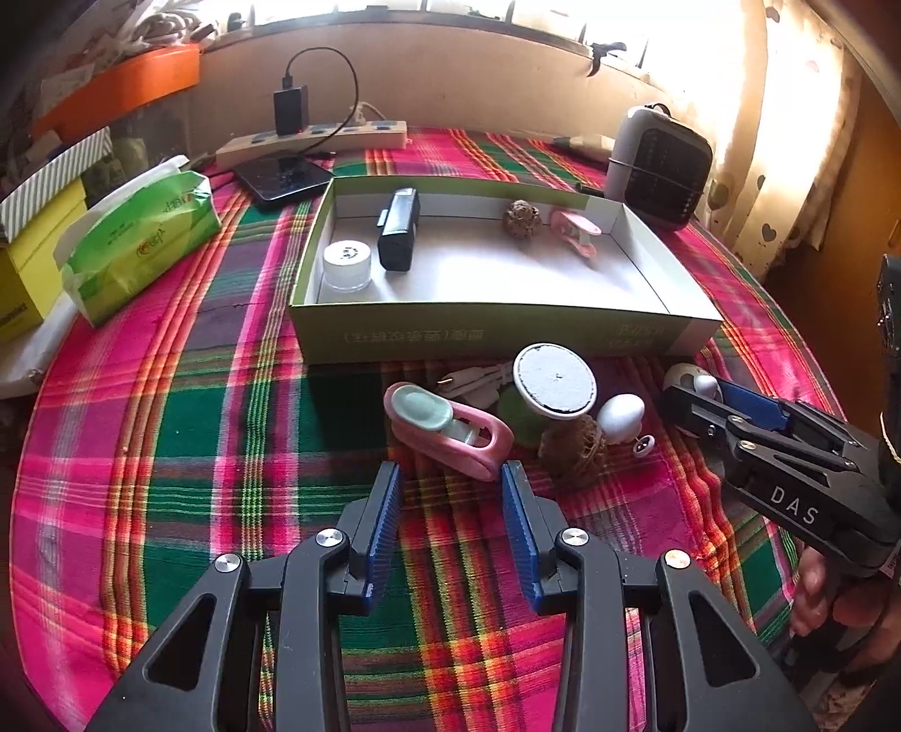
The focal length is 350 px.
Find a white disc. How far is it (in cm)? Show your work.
Position in the image: (555, 386)
Edges: (522, 349), (586, 414)
Size in the image = √((586 - 522)² + (414 - 349)²) = 91 px
Actual size ≈ 3.4 cm
Distance = focal length · actual size / size in the image = 350 · 3.4 / 91 = 13.1 cm
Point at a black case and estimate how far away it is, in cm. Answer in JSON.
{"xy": [398, 228], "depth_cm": 18.0}
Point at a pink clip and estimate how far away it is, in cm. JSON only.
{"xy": [451, 431], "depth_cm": 12.3}
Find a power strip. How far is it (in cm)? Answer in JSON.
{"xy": [316, 141], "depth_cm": 32.5}
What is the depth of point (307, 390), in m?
0.146
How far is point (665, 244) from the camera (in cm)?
29.9
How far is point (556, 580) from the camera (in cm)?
6.8
